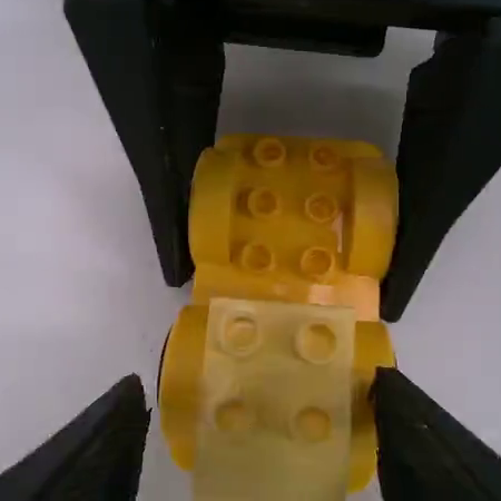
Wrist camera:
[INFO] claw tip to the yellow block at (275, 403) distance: 4 millimeters
